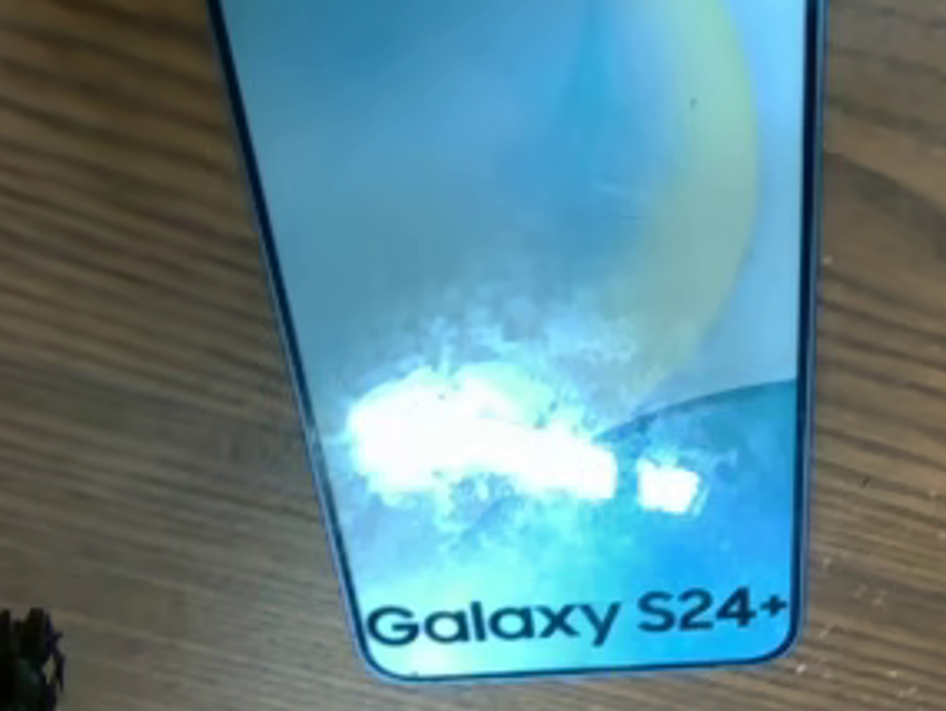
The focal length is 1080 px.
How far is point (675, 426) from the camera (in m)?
0.16
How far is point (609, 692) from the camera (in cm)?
20.0
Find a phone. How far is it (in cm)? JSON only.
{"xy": [529, 194], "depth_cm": 14.3}
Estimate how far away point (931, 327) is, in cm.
16.4
